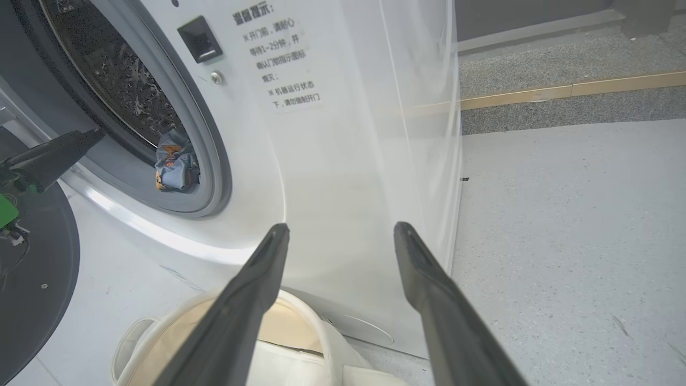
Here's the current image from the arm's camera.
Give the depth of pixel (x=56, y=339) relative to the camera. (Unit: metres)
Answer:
0.734
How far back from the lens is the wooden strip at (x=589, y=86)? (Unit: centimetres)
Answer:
60.1
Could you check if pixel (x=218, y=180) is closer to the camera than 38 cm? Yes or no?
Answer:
yes
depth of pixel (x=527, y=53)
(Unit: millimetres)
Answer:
765
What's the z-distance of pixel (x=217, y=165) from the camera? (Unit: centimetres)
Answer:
24.1
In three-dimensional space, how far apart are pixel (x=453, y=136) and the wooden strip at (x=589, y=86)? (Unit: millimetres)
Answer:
467
